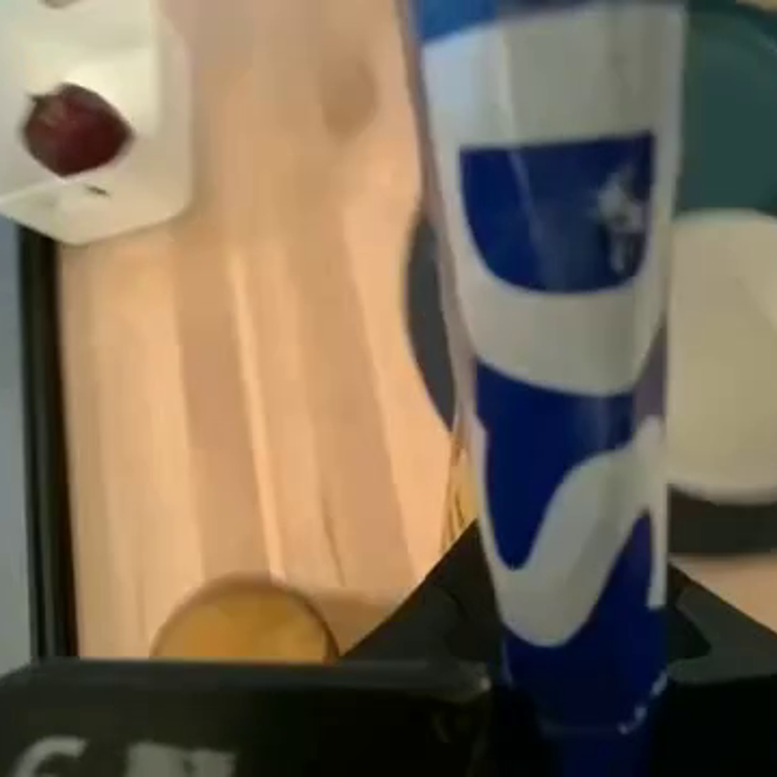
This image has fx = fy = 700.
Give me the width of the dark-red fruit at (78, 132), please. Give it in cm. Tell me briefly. Just about 6.5 cm.
